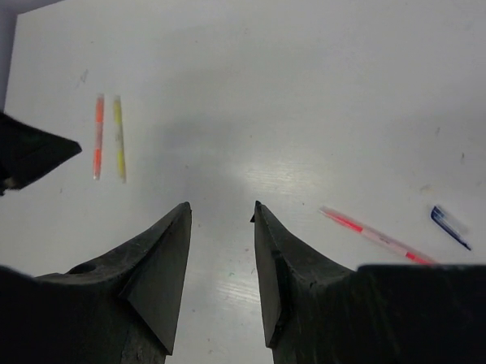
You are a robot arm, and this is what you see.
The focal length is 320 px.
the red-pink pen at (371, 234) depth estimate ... 35.4 centimetres
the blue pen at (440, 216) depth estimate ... 32.7 centimetres
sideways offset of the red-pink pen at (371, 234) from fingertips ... right by 15.9 centimetres
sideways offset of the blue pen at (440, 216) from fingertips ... right by 21.9 centimetres
